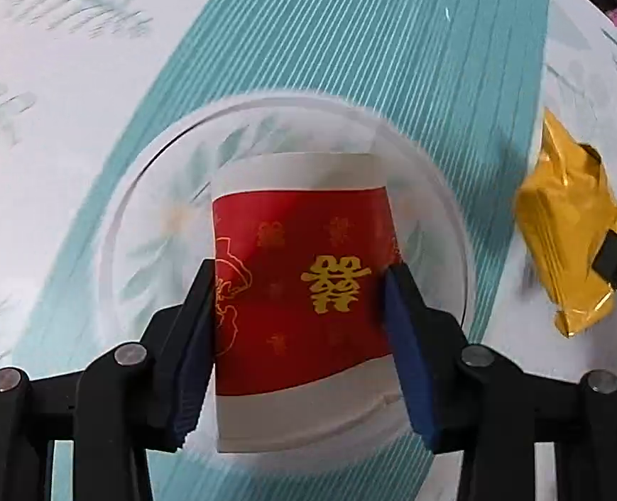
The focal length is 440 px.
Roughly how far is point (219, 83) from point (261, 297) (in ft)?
0.381

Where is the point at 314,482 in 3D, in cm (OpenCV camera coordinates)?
(0.3, 11.2, 18.7)

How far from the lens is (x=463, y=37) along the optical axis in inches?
8.85

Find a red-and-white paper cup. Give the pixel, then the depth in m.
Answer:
(307, 311), 0.113 m

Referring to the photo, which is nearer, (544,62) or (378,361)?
(378,361)

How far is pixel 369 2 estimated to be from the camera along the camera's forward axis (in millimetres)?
209

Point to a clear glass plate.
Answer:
(149,219)

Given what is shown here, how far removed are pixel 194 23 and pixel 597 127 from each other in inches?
10.93

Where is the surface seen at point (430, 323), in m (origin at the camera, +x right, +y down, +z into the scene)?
(0.028, 0.018, 0.098)

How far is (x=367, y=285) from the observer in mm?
118

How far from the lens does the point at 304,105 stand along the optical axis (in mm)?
195

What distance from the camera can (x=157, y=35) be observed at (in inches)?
6.98

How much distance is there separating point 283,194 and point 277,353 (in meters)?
0.043

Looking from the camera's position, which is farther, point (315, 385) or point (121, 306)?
point (121, 306)

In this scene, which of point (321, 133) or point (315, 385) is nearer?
point (315, 385)

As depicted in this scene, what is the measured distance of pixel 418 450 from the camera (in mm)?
202

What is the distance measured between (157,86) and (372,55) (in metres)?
0.109

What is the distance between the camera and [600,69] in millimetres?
266

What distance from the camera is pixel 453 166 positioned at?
0.216m
